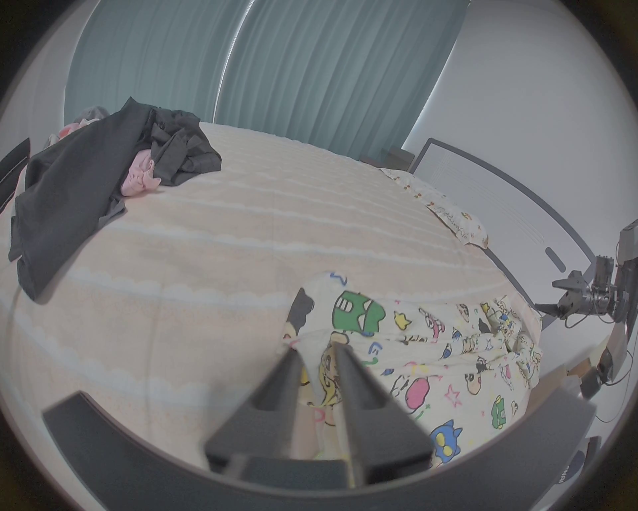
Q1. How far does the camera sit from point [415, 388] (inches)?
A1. Approx. 4 inches

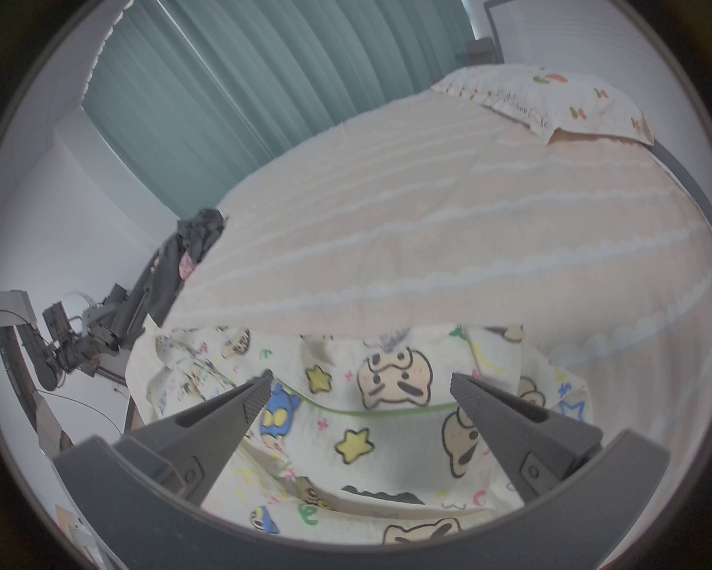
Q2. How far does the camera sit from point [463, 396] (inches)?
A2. Approx. 3 inches

